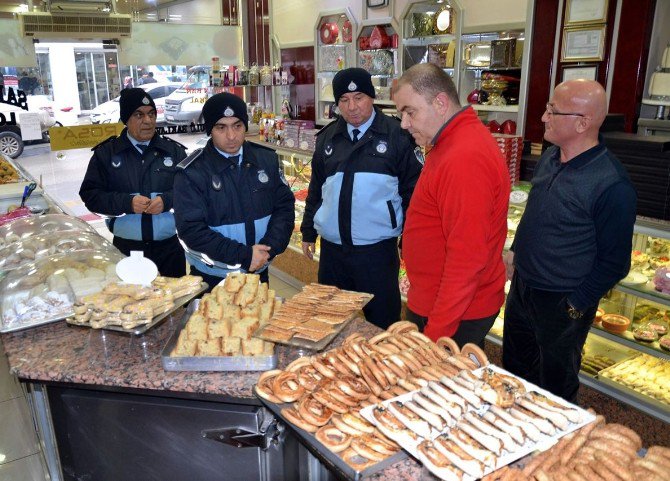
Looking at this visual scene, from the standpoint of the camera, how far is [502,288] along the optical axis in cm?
255

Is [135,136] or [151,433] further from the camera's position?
[135,136]

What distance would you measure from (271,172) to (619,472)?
2344mm

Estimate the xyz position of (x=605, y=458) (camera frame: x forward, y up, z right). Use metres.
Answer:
(1.35, -0.54, 0.67)

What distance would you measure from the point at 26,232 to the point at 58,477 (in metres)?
1.49

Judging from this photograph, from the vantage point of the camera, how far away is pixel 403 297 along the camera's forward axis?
4434 mm

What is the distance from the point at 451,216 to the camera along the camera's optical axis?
211 centimetres

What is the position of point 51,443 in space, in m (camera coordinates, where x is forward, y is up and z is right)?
(2.28, -0.84, -1.18)

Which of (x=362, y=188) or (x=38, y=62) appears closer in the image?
(x=362, y=188)

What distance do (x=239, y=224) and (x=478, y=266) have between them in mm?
1475

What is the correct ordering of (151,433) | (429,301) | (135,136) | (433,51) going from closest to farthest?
1. (151,433)
2. (429,301)
3. (135,136)
4. (433,51)

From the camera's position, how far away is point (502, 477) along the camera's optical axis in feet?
4.27

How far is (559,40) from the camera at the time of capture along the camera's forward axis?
4098 mm

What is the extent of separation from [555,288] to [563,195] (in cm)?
46

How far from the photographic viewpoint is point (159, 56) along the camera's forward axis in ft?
21.7

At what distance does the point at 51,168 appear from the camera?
25.4 feet

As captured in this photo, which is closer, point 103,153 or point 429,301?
point 429,301

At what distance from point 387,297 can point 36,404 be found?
201 centimetres

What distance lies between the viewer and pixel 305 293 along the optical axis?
7.84 ft

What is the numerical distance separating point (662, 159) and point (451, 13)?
2.57 metres

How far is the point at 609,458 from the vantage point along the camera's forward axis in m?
1.35

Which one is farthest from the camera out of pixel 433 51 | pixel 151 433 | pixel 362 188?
pixel 433 51

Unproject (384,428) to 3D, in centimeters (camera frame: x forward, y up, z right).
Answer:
(144, -49, 13)
